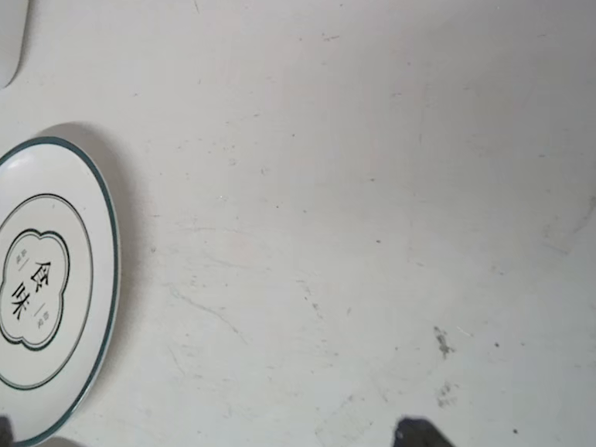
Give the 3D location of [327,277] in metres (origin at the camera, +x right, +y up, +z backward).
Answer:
(0.011, -0.021, -0.248)

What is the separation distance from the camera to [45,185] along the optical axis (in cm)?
33.5

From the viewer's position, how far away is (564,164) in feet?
0.70

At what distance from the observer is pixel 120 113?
32.0 centimetres

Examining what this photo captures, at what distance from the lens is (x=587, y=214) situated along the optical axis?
21.0 cm

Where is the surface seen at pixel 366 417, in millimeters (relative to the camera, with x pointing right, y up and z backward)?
(25, -72, -234)

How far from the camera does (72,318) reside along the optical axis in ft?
1.01

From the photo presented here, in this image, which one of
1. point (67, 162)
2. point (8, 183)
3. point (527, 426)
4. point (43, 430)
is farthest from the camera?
point (8, 183)

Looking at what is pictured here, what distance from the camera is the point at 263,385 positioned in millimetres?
255

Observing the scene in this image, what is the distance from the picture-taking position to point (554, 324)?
8.30 inches

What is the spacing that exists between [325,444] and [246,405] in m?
0.04

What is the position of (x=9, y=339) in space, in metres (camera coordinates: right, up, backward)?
(-0.193, -0.073, -0.331)

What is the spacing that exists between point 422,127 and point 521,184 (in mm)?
43

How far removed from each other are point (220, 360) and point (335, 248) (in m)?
0.08

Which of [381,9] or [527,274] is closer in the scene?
[527,274]

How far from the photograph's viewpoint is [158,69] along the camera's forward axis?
12.25 inches

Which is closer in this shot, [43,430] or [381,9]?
[381,9]

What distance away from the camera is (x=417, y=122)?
239 mm

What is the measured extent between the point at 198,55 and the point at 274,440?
19.6cm

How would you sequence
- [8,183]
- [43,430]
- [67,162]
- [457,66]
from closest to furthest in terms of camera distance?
[457,66], [43,430], [67,162], [8,183]

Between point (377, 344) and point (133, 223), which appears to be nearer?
point (377, 344)

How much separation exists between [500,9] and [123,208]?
0.724ft

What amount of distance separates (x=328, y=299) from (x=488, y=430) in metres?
0.07
